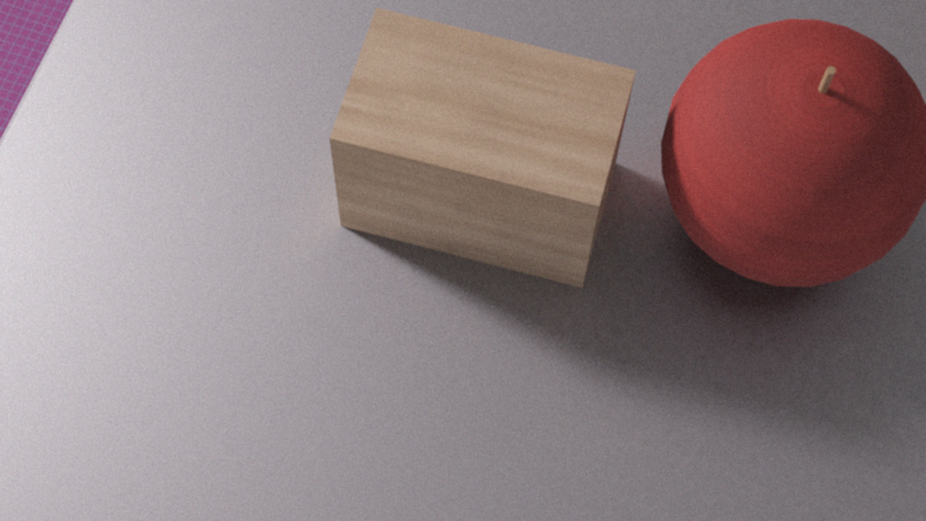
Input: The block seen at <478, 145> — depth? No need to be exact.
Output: 45 cm
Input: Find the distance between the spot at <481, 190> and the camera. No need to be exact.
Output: 45 cm
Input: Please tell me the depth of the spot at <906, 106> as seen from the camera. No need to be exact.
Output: 44 cm
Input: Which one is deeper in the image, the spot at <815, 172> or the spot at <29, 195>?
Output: the spot at <29, 195>
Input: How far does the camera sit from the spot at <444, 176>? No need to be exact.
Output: 45 cm
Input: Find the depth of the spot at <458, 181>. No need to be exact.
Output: 45 cm
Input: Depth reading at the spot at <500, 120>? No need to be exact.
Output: 45 cm
